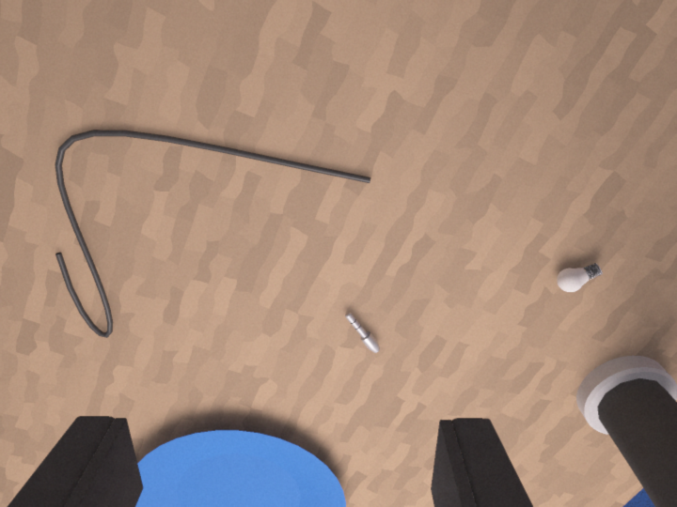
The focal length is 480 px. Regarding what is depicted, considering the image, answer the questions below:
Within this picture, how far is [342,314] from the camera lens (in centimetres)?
43.9

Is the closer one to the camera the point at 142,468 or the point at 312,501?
the point at 142,468

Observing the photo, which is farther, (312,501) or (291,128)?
(312,501)

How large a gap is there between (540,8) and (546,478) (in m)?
0.489

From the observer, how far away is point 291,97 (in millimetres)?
351

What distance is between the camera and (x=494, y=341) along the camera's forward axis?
45.5 centimetres

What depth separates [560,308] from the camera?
0.440m

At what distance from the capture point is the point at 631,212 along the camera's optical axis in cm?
39.7

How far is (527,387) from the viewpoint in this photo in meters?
0.482

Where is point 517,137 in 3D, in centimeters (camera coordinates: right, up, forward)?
(13.8, 9.0, 36.7)

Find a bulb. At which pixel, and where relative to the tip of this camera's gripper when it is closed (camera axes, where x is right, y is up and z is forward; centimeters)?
(577, 277), offset (21.3, 1.9, 31.0)

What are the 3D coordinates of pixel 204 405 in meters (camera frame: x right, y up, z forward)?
(-0.137, -0.155, 0.486)

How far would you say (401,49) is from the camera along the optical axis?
338 millimetres

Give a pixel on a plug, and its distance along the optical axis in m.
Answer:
(364, 334), 0.439 m

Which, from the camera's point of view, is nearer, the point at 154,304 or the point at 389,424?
the point at 154,304

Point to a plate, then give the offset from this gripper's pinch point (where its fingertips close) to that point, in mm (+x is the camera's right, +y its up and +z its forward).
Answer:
(236, 473), offset (-103, -204, 433)

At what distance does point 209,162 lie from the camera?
37.3 centimetres

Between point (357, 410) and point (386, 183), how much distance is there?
0.809ft

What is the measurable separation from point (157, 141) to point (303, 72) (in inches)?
4.86

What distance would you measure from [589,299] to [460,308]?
0.118 meters
